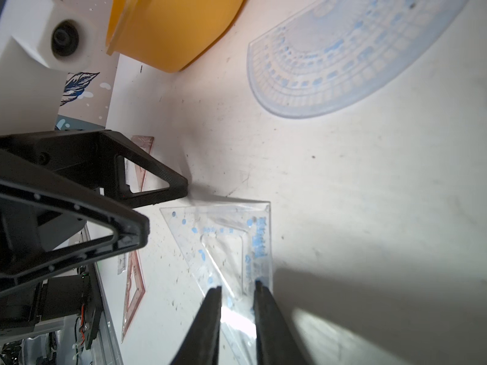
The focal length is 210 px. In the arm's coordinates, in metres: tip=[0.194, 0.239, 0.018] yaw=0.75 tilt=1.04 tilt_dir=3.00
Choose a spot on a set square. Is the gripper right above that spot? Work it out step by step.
Set square: at (259, 249)
Going straight down, the gripper lands at: (254, 293)
Error right in the picture ≈ 0.005 m
Error up in the picture ≈ 0.020 m
Picture right, in the arm's axes = (cos(yaw), sin(yaw)) = (cos(0.75), sin(0.75)) = (0.732, 0.682)
Picture up, in the arm's axes = (-sin(yaw), cos(yaw)) = (-0.682, 0.732)
Move = error right * picture right + error up * picture up = 0.005 * (0.732, 0.682) + 0.020 * (-0.682, 0.732) = (-0.010, 0.018) m
Target = tip + move = (0.194, 0.239) + (-0.010, 0.018) = (0.184, 0.257) m
Distance to move = sqrt((-0.010)^2 + 0.018^2) = 0.021 m
Lined up (within 0.02 m)? 0.021 >= 0.02, so no
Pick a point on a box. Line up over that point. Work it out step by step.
Box: at (170, 34)
Going straight down, the gripper lands at: (254, 293)
Error right in the picture ≈ -0.048 m
Error up in the picture ≈ 0.166 m
Picture right, in the arm's axes = (cos(yaw), sin(yaw)) = (cos(0.75), sin(0.75)) = (0.732, 0.682)
Picture up, in the arm's axes = (-sin(yaw), cos(yaw)) = (-0.682, 0.732)
Move = error right * picture right + error up * picture up = -0.048 * (0.732, 0.682) + 0.166 * (-0.682, 0.732) = (-0.148, 0.089) m
Target = tip + move = (0.194, 0.239) + (-0.148, 0.089) = (0.046, 0.328) m
Distance to move = sqrt((-0.148)^2 + 0.089^2) = 0.173 m
Lined up before the move (within 0.02 m)? 0.173 >= 0.02, so no
